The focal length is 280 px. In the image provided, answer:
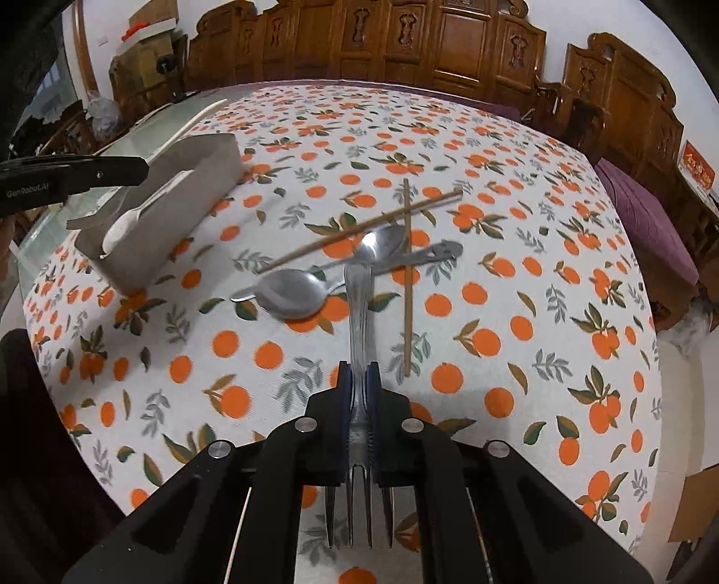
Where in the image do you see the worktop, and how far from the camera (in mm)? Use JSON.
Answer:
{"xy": [539, 315], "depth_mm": 187}

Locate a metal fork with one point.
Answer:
[360, 310]

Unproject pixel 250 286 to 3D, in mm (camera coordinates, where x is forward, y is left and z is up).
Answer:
(202, 83, 13)

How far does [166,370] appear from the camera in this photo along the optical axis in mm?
163

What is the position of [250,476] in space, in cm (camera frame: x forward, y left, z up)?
(6.5, 3.2, -5.1)

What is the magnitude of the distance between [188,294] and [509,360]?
0.251m

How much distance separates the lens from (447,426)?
0.147 m

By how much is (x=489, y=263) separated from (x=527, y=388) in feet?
0.353

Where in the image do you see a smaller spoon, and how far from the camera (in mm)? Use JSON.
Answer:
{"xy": [382, 243], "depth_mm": 210}

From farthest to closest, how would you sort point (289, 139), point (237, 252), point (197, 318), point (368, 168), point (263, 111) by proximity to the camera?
1. point (263, 111)
2. point (289, 139)
3. point (368, 168)
4. point (237, 252)
5. point (197, 318)

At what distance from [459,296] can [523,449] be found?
0.119 m

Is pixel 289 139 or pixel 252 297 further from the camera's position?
pixel 289 139

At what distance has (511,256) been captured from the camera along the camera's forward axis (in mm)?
219

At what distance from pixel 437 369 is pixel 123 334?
10.11 inches

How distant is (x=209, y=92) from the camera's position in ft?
3.744

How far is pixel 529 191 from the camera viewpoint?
281 millimetres

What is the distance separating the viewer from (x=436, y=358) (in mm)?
171

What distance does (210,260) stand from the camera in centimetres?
21.8

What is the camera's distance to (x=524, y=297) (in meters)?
0.196

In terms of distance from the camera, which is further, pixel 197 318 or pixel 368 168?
pixel 368 168

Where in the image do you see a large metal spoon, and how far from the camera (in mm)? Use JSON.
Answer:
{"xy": [292, 294], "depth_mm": 187}
